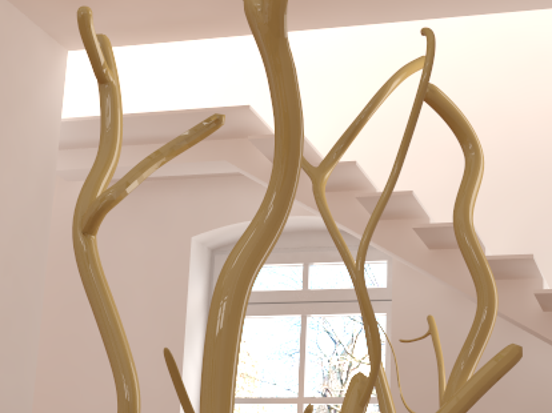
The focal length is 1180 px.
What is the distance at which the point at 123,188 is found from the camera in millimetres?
639

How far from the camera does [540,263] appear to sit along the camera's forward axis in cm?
674

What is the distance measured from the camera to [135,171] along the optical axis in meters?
0.65

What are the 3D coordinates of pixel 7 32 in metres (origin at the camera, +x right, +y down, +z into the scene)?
(-1.36, -0.88, 6.08)

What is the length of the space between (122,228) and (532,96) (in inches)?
107

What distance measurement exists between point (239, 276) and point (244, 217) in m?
6.84

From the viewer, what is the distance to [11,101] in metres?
6.09

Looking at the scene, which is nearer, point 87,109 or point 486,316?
point 486,316

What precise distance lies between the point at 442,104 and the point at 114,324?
0.23m

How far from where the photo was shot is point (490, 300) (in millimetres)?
632

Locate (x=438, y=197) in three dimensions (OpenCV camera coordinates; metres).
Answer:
(0.97, -0.05, 7.04)

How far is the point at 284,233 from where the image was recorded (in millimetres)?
7674

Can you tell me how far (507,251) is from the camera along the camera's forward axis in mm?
6816

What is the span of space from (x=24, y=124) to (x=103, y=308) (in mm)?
5723

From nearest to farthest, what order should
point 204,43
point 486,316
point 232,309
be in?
1. point 232,309
2. point 486,316
3. point 204,43

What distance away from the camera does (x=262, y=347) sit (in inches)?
369

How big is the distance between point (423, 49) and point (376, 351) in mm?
6938

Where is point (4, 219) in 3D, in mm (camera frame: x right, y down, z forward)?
(-1348, 64, 5970)

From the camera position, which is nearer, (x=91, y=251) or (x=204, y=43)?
(x=91, y=251)

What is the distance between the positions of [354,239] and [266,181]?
3.45 ft

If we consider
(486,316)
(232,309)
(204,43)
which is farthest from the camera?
(204,43)

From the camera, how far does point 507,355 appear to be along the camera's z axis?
0.51 m
